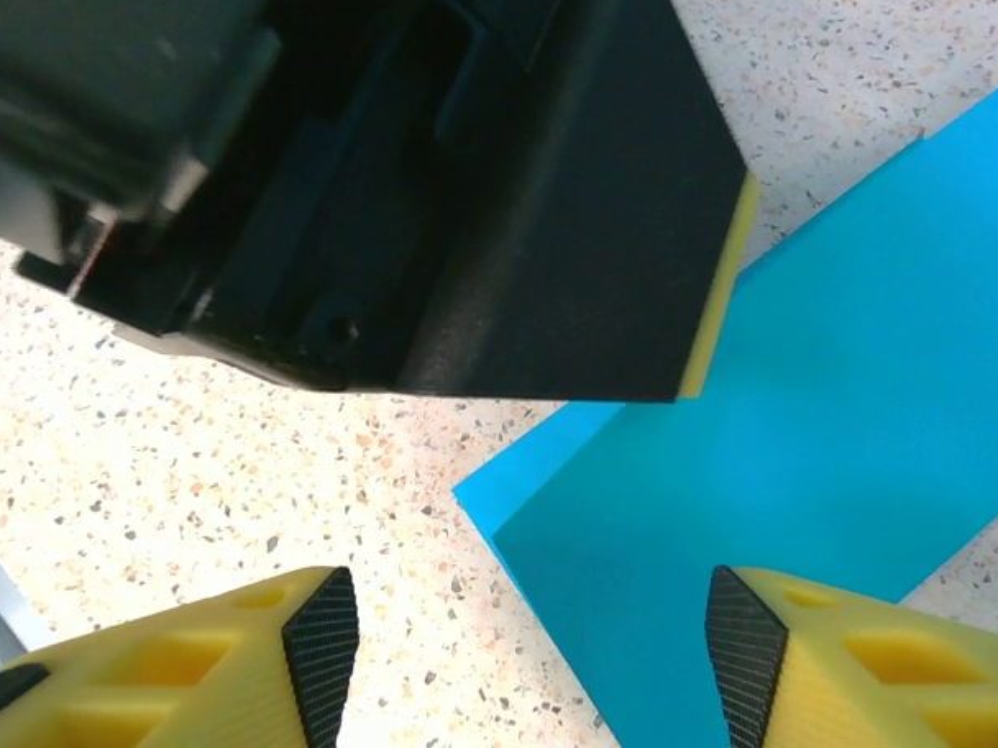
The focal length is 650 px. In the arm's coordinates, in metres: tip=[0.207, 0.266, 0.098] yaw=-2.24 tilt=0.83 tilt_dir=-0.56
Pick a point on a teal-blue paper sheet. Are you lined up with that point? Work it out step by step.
Teal-blue paper sheet: pixel (865, 427)
Spot straight below the gripper: (570, 600)
Error right in the picture ≈ 0.085 m
Error up in the picture ≈ 0.046 m
Picture right, in the arm's axes = (cos(yaw), sin(yaw)) = (cos(-2.24), sin(-2.24)) = (-0.620, -0.784)
Picture up, in the arm's axes = (-sin(yaw), cos(yaw)) = (0.784, -0.620)
Move = error right × picture right + error up × picture up = 0.085 × (-0.620, -0.784) + 0.046 × (0.784, -0.620) = (-0.017, -0.095) m
New position = tip + move = (0.207, 0.266) + (-0.017, -0.095) = (0.190, 0.171) m
Length of the move = √((-0.017)² + (-0.095)²) = 0.097 m
Lined up (within 0.02 m)? 0.097 ≥ 0.02, so no
